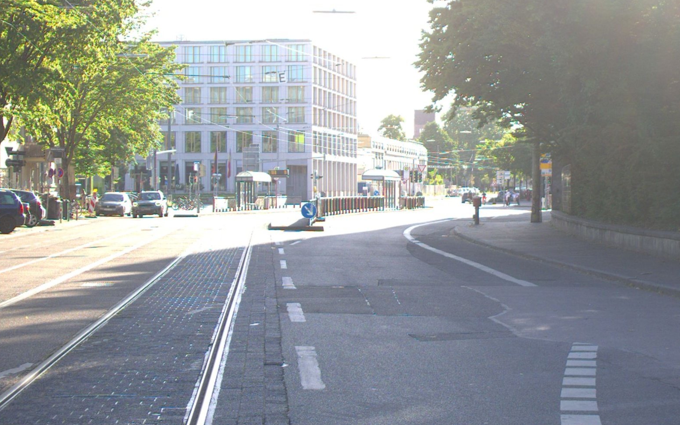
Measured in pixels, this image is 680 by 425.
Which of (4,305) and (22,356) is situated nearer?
(22,356)

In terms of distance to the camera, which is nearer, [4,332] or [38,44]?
[4,332]

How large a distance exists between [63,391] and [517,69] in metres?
39.2

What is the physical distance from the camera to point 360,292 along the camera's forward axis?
22.0 meters

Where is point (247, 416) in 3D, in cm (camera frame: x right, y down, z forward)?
(-62, 135, 999)

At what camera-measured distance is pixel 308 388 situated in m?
11.4

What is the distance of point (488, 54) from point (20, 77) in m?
19.3

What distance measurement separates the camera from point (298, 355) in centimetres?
1362

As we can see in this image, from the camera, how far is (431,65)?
4990 cm

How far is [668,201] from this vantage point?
117ft

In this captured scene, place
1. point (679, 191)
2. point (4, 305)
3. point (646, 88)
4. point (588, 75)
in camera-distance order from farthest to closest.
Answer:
point (588, 75), point (679, 191), point (646, 88), point (4, 305)

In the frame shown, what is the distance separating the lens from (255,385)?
38.2 ft

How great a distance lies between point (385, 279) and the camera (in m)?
25.7

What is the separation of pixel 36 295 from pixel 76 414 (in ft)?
35.9

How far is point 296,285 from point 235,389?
40.3ft

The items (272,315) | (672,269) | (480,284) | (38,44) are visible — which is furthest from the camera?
(38,44)

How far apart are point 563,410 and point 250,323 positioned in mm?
6840

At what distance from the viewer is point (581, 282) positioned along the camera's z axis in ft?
84.9

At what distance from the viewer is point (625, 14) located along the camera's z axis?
30.9 metres

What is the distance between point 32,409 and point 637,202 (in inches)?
1230

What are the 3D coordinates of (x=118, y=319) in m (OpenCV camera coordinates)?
(-2.54, 1.22, 17.19)

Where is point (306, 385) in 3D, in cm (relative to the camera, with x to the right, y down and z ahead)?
(-26, 132, 1146)

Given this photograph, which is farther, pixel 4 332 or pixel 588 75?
pixel 588 75
